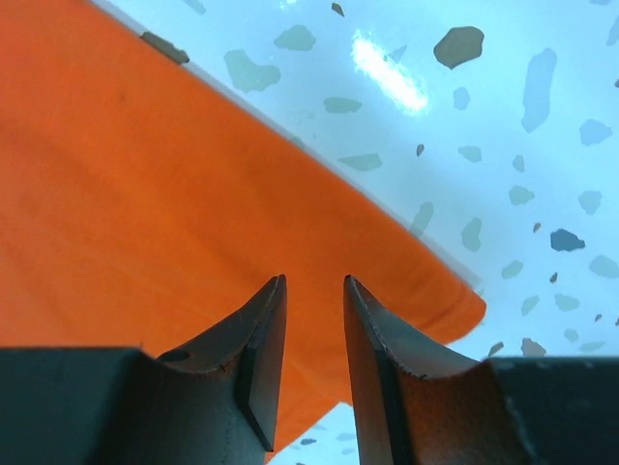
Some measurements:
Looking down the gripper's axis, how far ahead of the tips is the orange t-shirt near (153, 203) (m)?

0.04 meters

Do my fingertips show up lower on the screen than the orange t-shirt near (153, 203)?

yes

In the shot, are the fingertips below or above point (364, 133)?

below

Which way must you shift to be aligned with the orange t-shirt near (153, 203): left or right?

left

